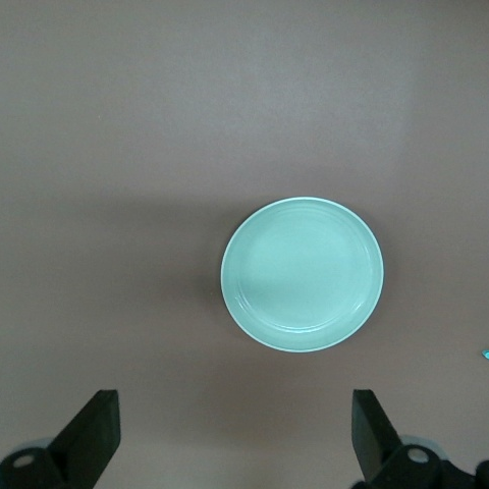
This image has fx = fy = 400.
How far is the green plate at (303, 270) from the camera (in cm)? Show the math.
Real size ≈ 19.6 cm
Opposite edges: (221, 274), (383, 274)
Size in the image = 383 − 221 = 162 px
Depth = focal length × real size / size in the image = 400 × 19.6 / 162 = 48.4 cm
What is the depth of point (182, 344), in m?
0.521
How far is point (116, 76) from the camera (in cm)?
43.8
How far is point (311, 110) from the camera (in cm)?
45.4
